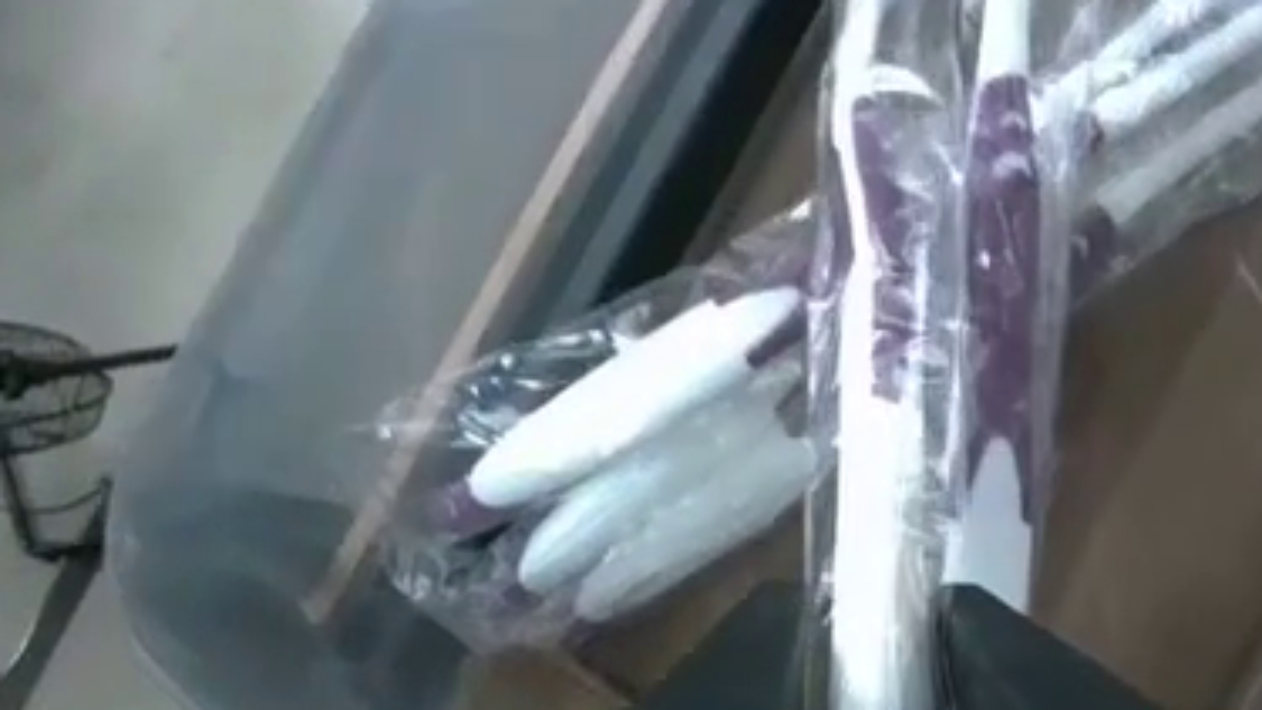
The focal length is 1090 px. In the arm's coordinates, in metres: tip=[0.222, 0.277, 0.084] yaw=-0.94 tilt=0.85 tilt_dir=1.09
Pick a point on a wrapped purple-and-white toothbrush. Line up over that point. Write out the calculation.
Wrapped purple-and-white toothbrush: pixel (883, 422)
Spot straight below the gripper: (882, 650)
Error right in the picture ~ 0.005 m
Error up in the picture ~ 0.021 m
Picture right, in the arm's axes = (cos(yaw), sin(yaw)) = (cos(-0.94), sin(-0.94)) = (0.590, -0.808)
Picture up, in the arm's axes = (-sin(yaw), cos(yaw)) = (0.808, 0.590)
Move = error right * picture right + error up * picture up = 0.005 * (0.590, -0.808) + 0.021 * (0.808, 0.590) = (0.020, 0.008) m
Target = tip + move = (0.222, 0.277) + (0.020, 0.008) = (0.242, 0.285) m
Distance to move = sqrt(0.020**2 + 0.008**2) = 0.022 m
Already lined up (within 0.02 m)? 0.022 >= 0.02, so no
